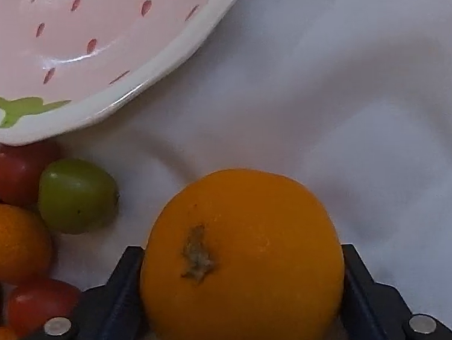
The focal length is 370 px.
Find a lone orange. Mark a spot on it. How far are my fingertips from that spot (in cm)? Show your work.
Where the fingertips would meet: pixel (243, 261), depth ≈ 12.9 cm
Lone orange: pixel (241, 277), depth ≈ 8.3 cm
Forward = object depth − fingertip depth = 8.3 − 12.9 = -4.6 cm
Right of the fingertips ≈ -0.1 cm
Down from the fingertips ≈ -0.9 cm
Total distance = √(forward² + right² + down²) = √((-4.6)² + (-0.1)² + (-0.9)²) = 4.7 cm
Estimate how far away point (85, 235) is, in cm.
14.2
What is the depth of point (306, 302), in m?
0.085
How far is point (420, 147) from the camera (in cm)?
11.4
